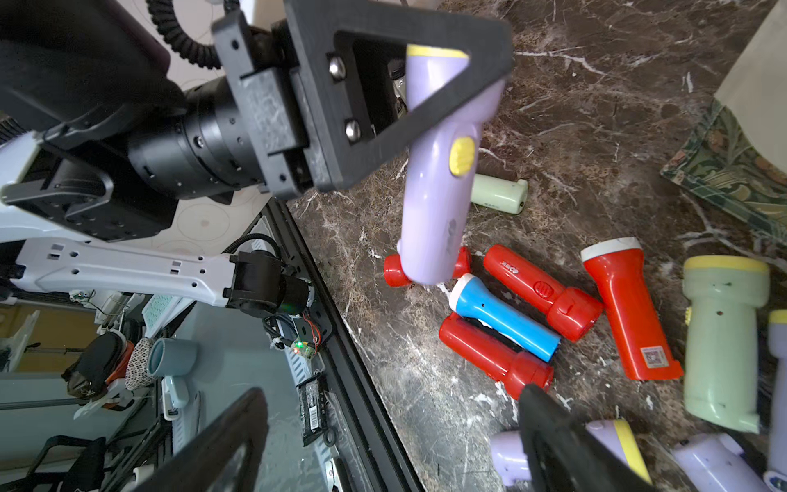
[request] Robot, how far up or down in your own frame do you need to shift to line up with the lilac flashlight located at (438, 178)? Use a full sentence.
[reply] Viewed through the wrist-mounted camera, the lilac flashlight located at (438, 178) is displaced vertically from the gripper's boresight by 54 millimeters up.
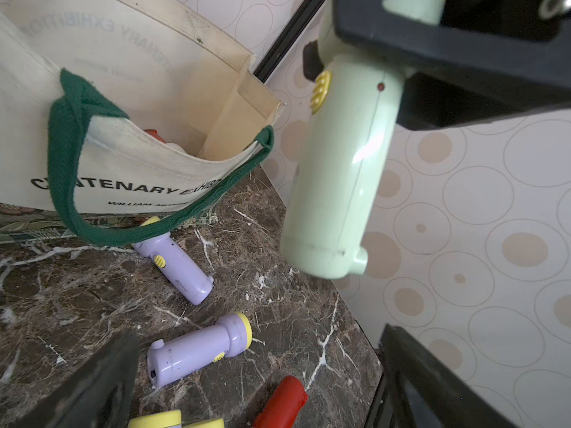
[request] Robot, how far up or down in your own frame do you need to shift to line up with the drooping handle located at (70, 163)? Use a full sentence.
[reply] Viewed through the wrist-mounted camera, the drooping handle located at (70, 163) is displaced vertically from the gripper's boresight by 34 millimeters up.
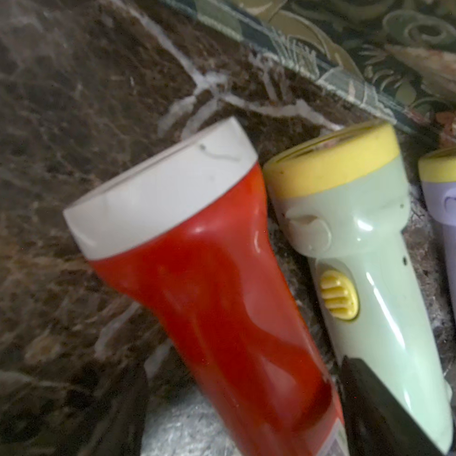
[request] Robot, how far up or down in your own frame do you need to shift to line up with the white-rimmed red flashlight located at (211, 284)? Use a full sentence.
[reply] Viewed through the wrist-mounted camera, the white-rimmed red flashlight located at (211, 284) is displaced vertically from the gripper's boresight by 40 millimeters up.
